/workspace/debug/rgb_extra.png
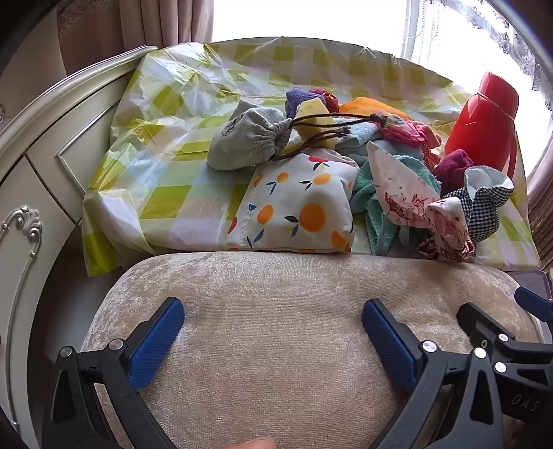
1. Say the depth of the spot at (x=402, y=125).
19.8 cm
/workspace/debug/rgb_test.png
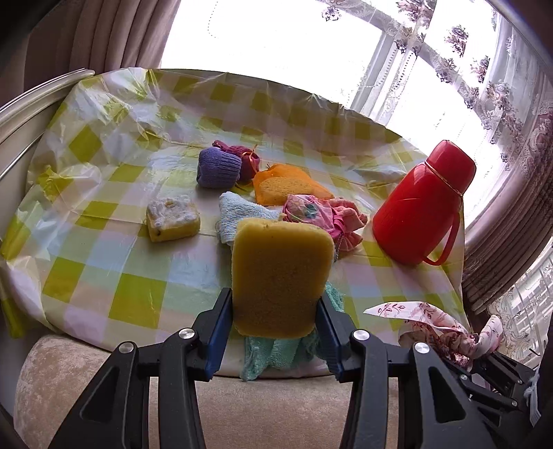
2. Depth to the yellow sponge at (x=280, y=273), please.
10.0 cm
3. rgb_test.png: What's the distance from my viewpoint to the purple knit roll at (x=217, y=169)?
29.9 cm
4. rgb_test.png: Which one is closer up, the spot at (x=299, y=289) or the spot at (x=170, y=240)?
the spot at (x=299, y=289)
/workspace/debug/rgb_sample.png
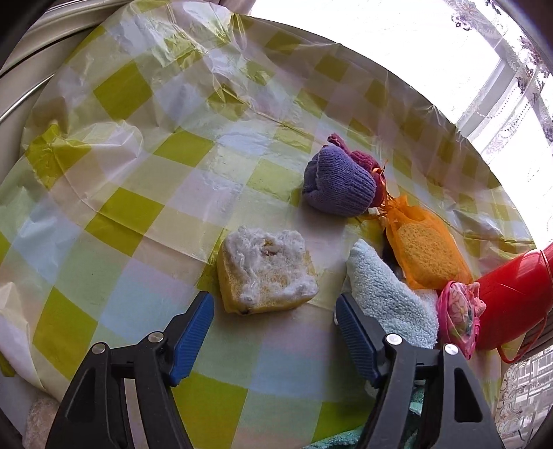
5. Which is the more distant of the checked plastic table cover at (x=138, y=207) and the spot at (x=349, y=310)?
the checked plastic table cover at (x=138, y=207)
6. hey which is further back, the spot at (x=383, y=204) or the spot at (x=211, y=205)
the spot at (x=383, y=204)
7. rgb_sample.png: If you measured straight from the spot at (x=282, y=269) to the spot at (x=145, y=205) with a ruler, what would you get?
12.8 cm
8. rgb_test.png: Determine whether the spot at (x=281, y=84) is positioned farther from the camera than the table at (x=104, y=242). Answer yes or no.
yes
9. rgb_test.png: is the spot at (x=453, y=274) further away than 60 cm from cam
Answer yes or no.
no
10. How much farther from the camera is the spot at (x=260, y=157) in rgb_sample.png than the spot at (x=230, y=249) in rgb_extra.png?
6.3 cm
